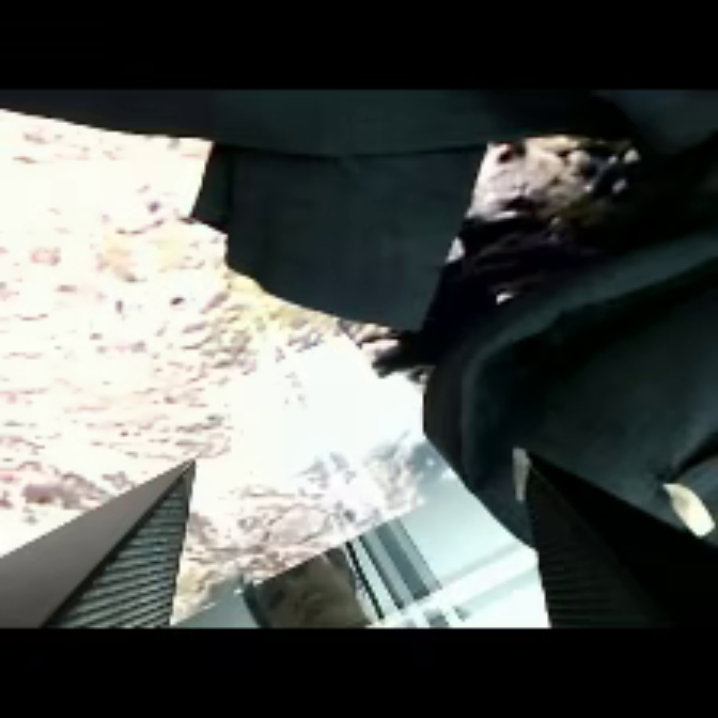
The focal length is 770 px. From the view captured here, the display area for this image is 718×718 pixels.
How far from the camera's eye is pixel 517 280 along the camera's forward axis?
232 mm

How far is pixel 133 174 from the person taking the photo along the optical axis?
0.17 m

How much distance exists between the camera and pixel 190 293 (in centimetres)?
19.5

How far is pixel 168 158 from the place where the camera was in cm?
17.4

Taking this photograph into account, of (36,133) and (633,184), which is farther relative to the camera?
(633,184)

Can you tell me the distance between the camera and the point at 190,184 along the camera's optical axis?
179 mm

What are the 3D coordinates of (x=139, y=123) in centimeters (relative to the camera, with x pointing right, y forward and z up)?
(-4.2, 16.7, 5.4)

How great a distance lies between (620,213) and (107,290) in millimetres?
150

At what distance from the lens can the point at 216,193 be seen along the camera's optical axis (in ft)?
0.60

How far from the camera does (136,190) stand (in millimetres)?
175

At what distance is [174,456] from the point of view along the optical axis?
221 mm

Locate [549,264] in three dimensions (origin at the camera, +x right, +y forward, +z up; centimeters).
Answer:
(6.5, 23.3, 3.2)

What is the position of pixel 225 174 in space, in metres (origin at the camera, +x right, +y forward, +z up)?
(-0.025, 0.181, 0.046)

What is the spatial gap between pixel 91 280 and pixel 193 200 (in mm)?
31

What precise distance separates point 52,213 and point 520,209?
12.5cm

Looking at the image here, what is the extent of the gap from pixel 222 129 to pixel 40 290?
0.06m

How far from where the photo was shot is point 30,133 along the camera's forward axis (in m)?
0.16

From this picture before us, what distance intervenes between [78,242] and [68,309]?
18mm

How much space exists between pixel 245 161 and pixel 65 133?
0.04 metres

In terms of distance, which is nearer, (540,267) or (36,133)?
(36,133)
